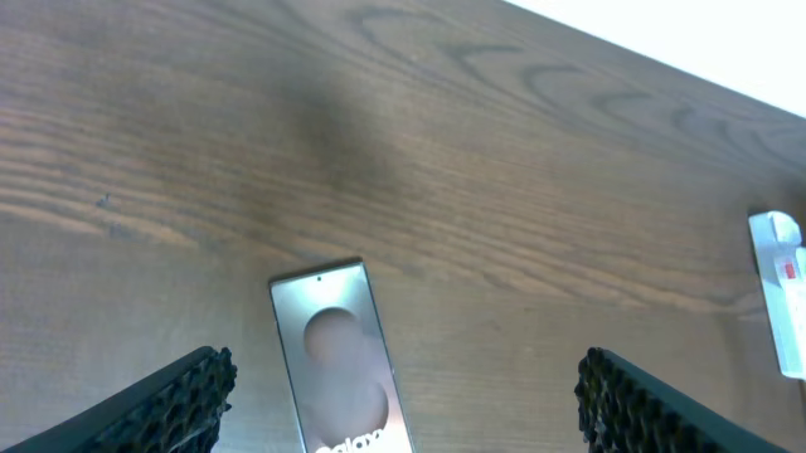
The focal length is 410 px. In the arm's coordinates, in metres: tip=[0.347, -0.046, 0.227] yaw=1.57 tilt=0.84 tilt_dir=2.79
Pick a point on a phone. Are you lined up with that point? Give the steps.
Phone: pixel (350, 419)
Where the gripper would land if lowered vertically: (291, 362)
Error right in the image: about 0.046 m
Error up in the image: about -0.040 m
Image right, in the arm's axes = (cos(yaw), sin(yaw)) = (cos(1.57), sin(1.57)) = (0.001, 1.000)
Image up, in the arm's axes = (-sin(yaw), cos(yaw)) = (-1.000, 0.001)
Move = error right * image right + error up * image up = 0.046 * (0.001, 1.000) + (-0.040) * (-1.000, 0.001) = (0.040, 0.046) m
Goal = tip + move = (0.347, -0.046) + (0.040, 0.046) = (0.387, 0.000) m
Length of the move = sqrt(0.040^2 + 0.046^2) = 0.061 m
Lined up (within 0.02 m)? 0.061 >= 0.02, so no
